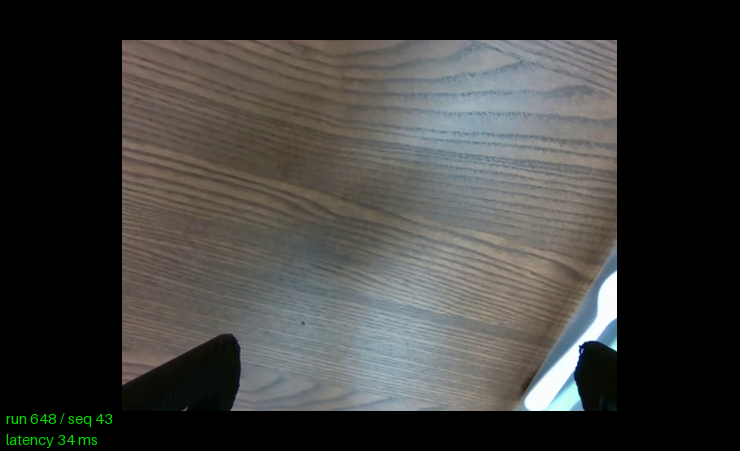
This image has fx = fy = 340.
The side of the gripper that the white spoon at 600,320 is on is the right.
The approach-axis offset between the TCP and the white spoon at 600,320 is 6.1 inches.
